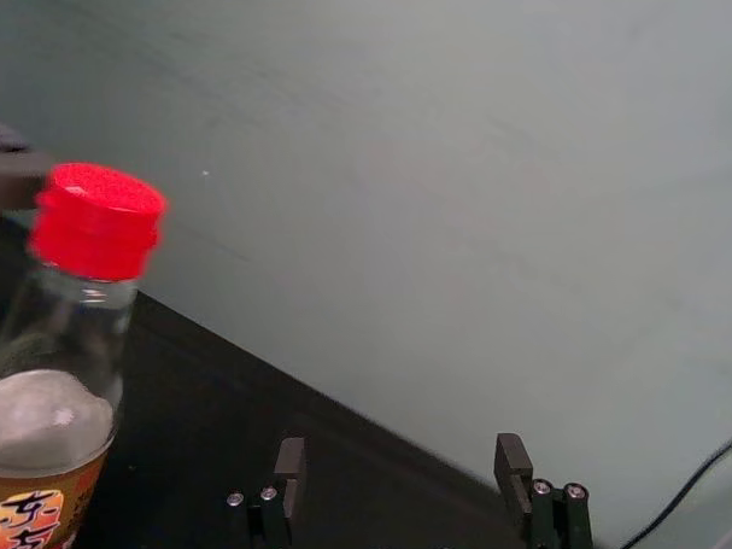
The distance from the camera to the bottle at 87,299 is 13 centimeters.
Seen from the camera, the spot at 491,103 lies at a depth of 60 centimeters.
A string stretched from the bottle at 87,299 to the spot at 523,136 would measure 58 centimeters.
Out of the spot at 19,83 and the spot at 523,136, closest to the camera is the spot at 523,136.
